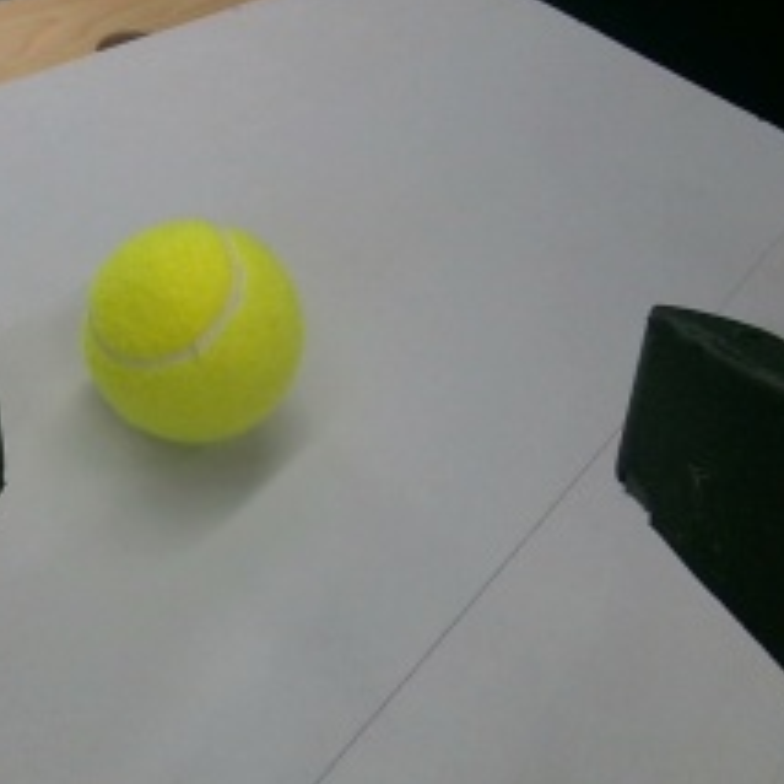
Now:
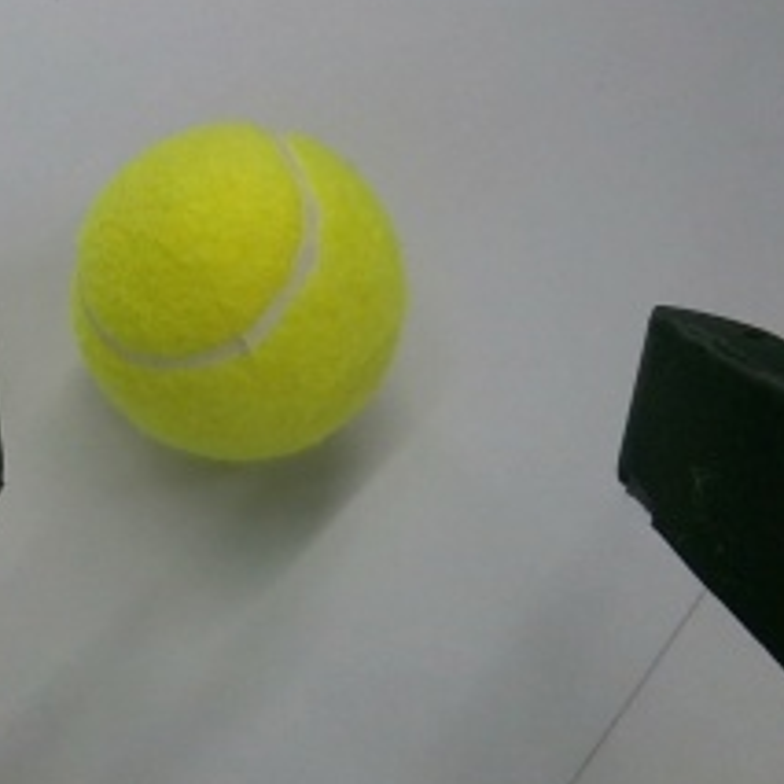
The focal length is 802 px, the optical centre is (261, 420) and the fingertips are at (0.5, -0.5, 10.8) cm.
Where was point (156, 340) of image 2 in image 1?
[140, 347]
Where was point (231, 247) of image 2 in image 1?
[190, 289]
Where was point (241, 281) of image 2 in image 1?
[195, 309]
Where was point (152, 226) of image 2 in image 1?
[140, 277]
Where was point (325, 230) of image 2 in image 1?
[248, 281]
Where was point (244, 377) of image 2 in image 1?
[196, 371]
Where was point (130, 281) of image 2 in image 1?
[125, 311]
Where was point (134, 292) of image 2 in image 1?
[127, 318]
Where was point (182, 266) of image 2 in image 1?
[158, 301]
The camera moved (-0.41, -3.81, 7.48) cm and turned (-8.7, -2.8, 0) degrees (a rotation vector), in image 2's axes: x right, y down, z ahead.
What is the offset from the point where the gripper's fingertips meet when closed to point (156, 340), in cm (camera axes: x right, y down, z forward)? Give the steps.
Match in image 1: (140, 347)
Lens distortion: small
With the camera's turn undone = (140, 347) rotated by (8.7, 2.8, 0) degrees = (177, 222)
Parallax in y = 222 - 340 = -118 px
Pixels from centre = 222 - 420 = -198 px
Depth = (focal length · move down - pixels from centre · move ahead) / parallax = (802 · (-3.81) - (-198) · 7.48) / (-118) = (-3055.62 - (-1481.04)) / (-118) = -1574.58 / (-118) = 13.3 cm
Right of the camera = (x - centre x) · depth / focal length = (156 - 261) · 13.3 / 802 = -1.7 cm
Down from the camera = (y - centre y) · depth / focal length = (340 - 420) · 13.3 / 802 = -1.3 cm
From the fingertips = (right, down, depth) - fingertips = (-1.7, -1.3, 13.3) - (0.5, -0.5, 10.8) = (-2.2, -0.8, 2.5) cm
Between the fingers? no
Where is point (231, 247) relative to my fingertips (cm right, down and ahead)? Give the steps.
Match in image 1: (190, 289)
Lens distortion: small
With the camera's turn undone = (190, 289) rotated by (8.7, 2.8, 0) degrees = (228, 160)
Parallax in y = 160 - 247 = -87 px
Pixels from centre = 160 - 420 = -260 px
Depth = (focal length · move down - pixels from centre · move ahead) / parallax = (802 · (-3.81) - (-260) · 7.48) / (-87) = (-3055.62 - (-1944.8)) / (-87) = -1110.82 / (-87) = 12.8 cm
Right of the camera = (x - centre x) · depth / focal length = (231 - 261) · 12.8 / 802 = -0.5 cm
Down from the camera = (y - centre y) · depth / focal length = (247 - 420) · 12.8 / 802 = -2.8 cm
From the fingertips = (right, down, depth) - fingertips = (-0.5, -2.8, 12.8) - (0.5, -0.5, 10.8) = (-1.0, -2.3, 2.0) cm
Between the fingers? no
